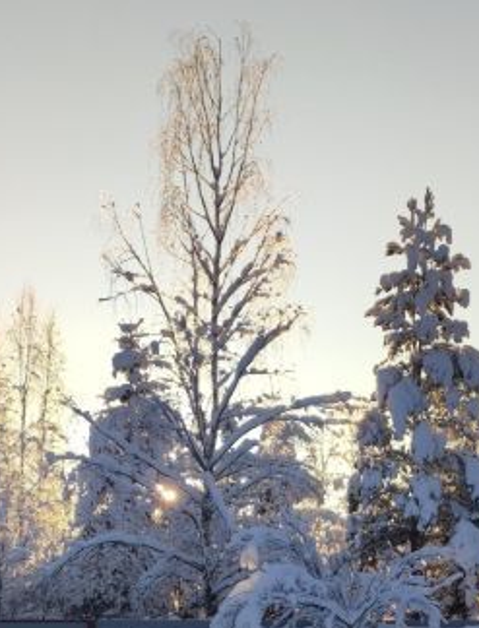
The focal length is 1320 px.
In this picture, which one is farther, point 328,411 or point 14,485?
point 14,485

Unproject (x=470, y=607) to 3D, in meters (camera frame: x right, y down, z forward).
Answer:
(5.17, 6.59, 29.04)

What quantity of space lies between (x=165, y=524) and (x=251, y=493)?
613 centimetres

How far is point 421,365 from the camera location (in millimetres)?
29687

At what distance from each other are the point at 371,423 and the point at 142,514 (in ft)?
32.5

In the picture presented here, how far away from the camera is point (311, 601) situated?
19260mm

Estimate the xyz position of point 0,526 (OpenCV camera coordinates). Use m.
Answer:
(-8.03, 7.16, 44.81)

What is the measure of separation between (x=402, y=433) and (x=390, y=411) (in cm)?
54

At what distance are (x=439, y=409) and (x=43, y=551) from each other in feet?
70.5

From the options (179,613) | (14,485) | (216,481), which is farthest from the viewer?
(14,485)

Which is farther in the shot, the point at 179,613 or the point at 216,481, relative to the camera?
the point at 179,613

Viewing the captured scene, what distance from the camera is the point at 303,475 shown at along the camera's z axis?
27.0 metres

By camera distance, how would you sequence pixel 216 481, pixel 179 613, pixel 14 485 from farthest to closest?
pixel 14 485
pixel 179 613
pixel 216 481

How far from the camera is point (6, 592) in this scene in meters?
44.4

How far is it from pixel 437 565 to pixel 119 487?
10947 millimetres

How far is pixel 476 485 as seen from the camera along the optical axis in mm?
28896

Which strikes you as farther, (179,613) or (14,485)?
(14,485)

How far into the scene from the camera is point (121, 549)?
35.8 m

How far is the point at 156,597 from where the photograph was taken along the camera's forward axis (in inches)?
1389

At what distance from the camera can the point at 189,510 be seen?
88.5ft

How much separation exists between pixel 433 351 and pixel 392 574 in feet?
34.1

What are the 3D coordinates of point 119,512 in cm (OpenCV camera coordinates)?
(-345, 571, 3797)

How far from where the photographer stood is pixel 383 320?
3015cm
